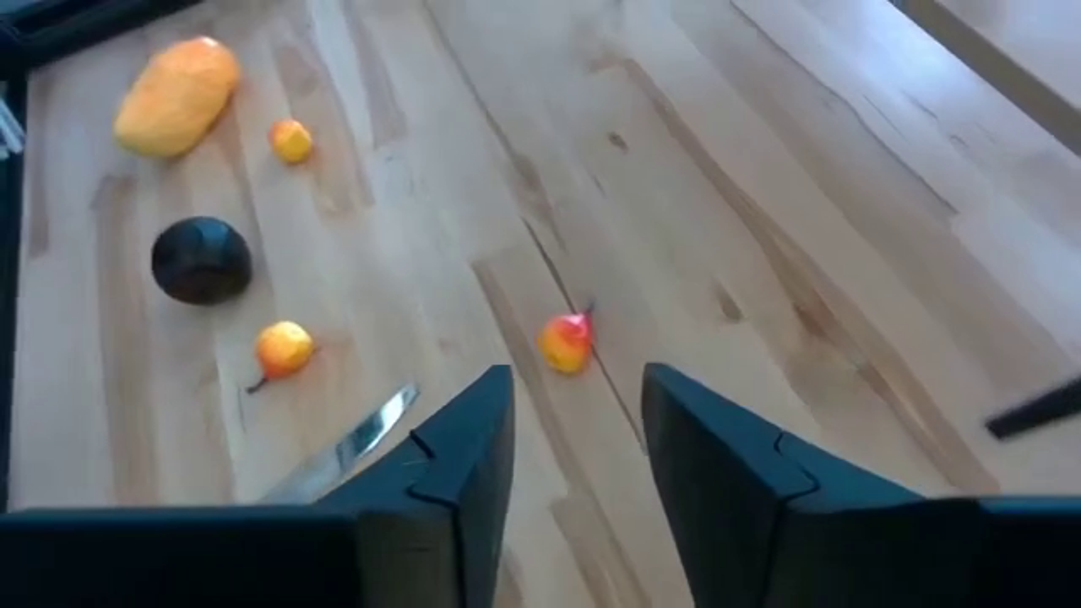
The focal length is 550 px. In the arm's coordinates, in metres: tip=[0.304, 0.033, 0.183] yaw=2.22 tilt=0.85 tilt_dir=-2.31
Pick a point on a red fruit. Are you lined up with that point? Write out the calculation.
Red fruit: pixel (568, 343)
Where the gripper would land, going straight down: (636, 510)
Gap right in the picture: about -0.030 m
Gap up in the picture: about 0.085 m
Picture right, in the arm's axes = (cos(yaw), sin(yaw)) = (cos(2.22), sin(2.22)) = (-0.605, 0.797)
Picture up, in the arm's axes = (-sin(yaw), cos(yaw)) = (-0.797, -0.605)
Move = gap right * picture right + gap up * picture up = -0.030 * (-0.605, 0.797) + 0.085 * (-0.797, -0.605) = (-0.050, -0.075) m
Target = tip + move = (0.304, 0.033) + (-0.050, -0.075) = (0.254, -0.042) m
Length of the move = sqrt((-0.050)^2 + (-0.075)^2) = 0.090 m
Lined up (within 0.02 m)? 0.090 >= 0.02, so no
